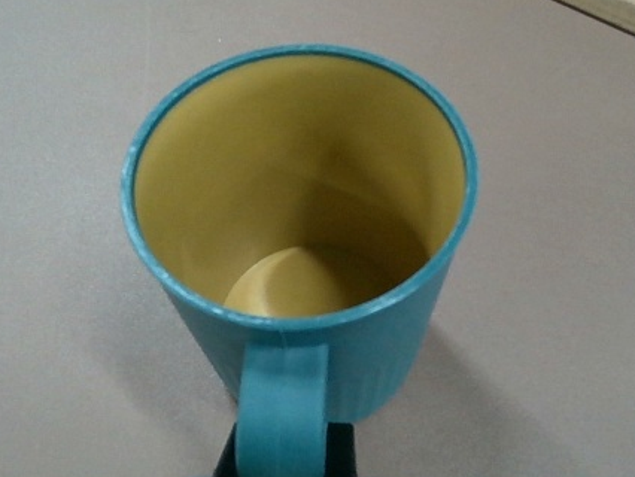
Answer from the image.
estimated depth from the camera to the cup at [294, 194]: 20.1 cm
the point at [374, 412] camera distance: 19.9 cm
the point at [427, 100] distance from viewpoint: 14.3 cm
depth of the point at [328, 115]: 16.9 cm
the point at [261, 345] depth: 12.0 cm
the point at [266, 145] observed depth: 17.9 cm
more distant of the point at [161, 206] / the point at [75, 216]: the point at [75, 216]
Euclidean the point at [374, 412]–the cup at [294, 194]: 8.1 cm
